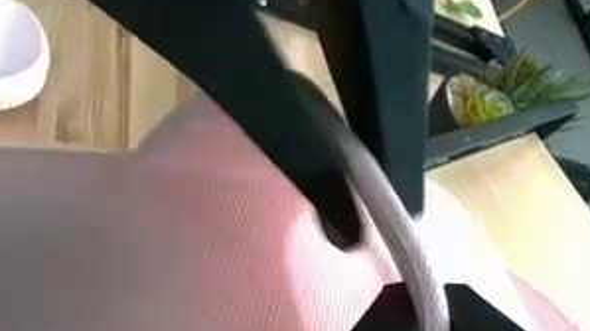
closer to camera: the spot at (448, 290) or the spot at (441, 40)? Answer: the spot at (448, 290)
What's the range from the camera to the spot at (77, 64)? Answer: 0.450 meters
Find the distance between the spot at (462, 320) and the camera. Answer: 0.088 meters
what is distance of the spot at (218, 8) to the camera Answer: 0.090 meters
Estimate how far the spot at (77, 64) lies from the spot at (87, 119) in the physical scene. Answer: 0.045 meters
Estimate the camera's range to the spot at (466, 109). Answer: 0.529 meters
